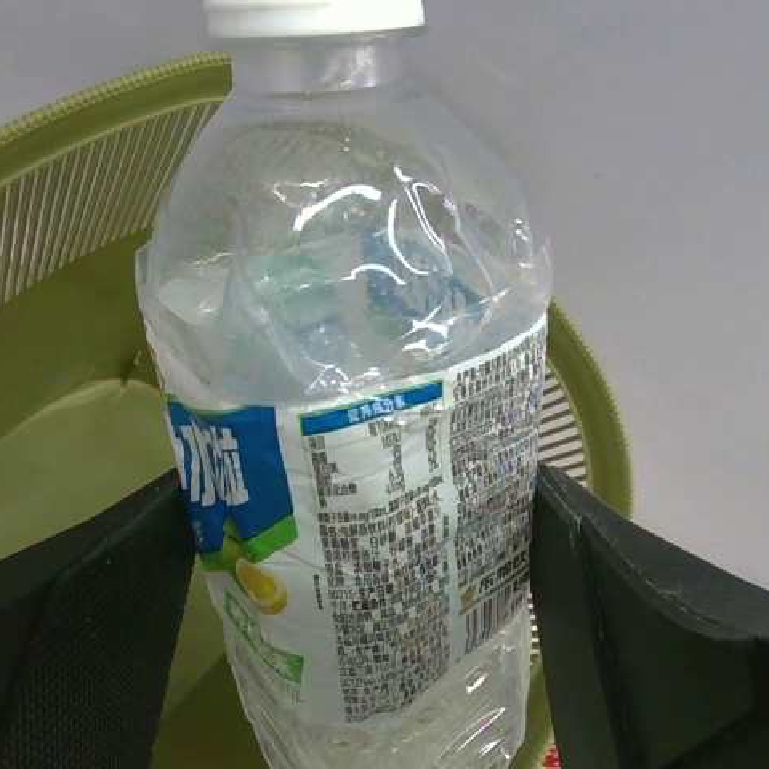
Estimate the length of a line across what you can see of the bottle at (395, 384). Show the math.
True size ≈ 6.1 cm
Endpoints: (165, 384), (542, 384)
Apparent size = 542 − 165 = 377 px
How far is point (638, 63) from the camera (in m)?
0.292
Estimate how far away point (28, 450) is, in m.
0.439
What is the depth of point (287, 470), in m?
0.100
